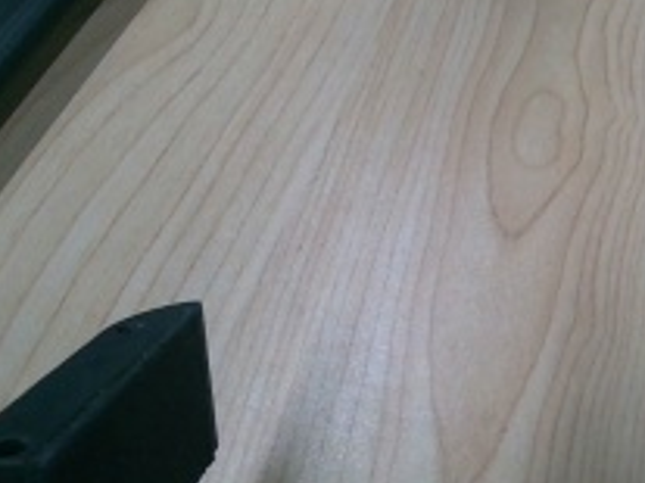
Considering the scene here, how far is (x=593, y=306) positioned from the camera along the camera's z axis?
16.5 centimetres

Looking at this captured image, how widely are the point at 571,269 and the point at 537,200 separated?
0.023 meters

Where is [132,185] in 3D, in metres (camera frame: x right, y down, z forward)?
(-0.050, -0.015, 0.194)

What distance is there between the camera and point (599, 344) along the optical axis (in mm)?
160

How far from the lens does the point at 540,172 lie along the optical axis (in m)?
0.189

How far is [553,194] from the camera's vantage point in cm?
18.5

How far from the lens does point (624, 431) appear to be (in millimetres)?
147

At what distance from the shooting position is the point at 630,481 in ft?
0.460

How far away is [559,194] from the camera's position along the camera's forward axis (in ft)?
0.606

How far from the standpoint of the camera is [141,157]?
0.199m

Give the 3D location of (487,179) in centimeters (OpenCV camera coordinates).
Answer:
(4.7, -1.8, 18.9)

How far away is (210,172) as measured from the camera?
0.196m

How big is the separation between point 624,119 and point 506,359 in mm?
90

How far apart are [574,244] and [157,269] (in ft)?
0.358

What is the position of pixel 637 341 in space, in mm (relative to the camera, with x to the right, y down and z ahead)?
(79, 25, 159)
